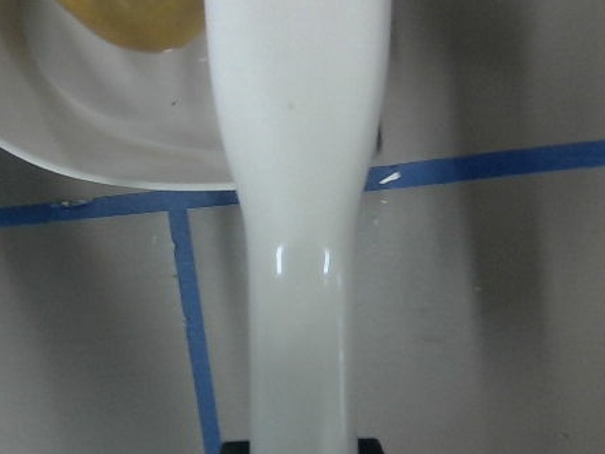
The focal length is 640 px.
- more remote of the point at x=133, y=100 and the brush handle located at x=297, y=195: the point at x=133, y=100
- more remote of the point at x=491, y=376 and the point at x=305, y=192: the point at x=491, y=376
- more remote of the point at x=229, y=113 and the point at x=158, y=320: the point at x=158, y=320
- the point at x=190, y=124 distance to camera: 27 centimeters
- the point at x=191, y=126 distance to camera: 27 centimeters
